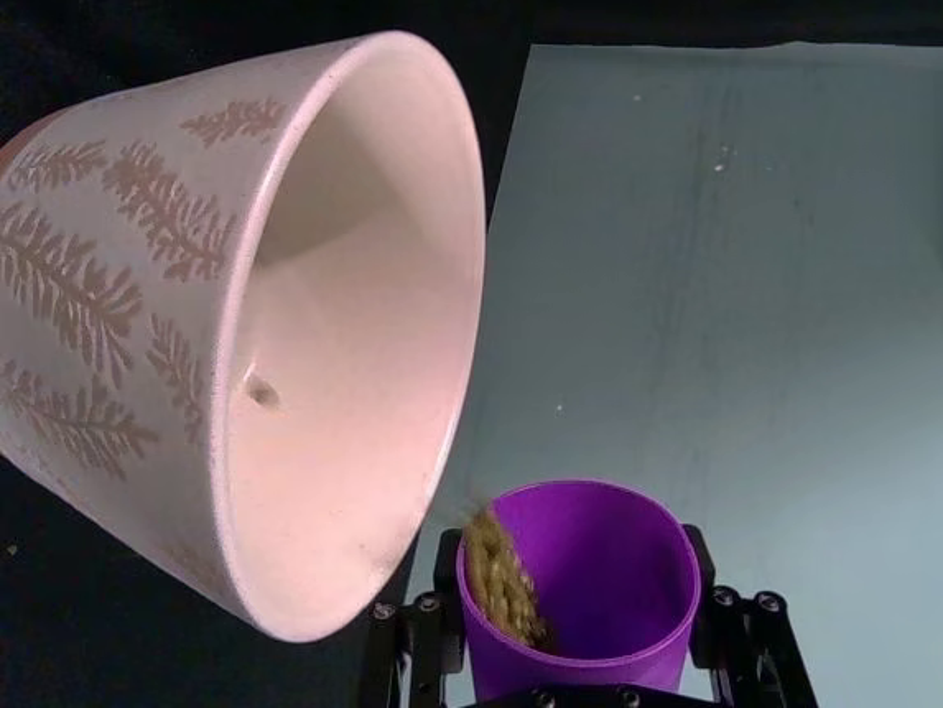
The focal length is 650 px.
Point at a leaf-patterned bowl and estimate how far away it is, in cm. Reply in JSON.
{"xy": [265, 331], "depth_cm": 20.8}
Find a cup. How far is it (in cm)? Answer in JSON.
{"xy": [576, 585], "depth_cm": 16.6}
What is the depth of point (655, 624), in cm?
15.7
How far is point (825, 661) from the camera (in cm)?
64.7
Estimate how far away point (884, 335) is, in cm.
72.0
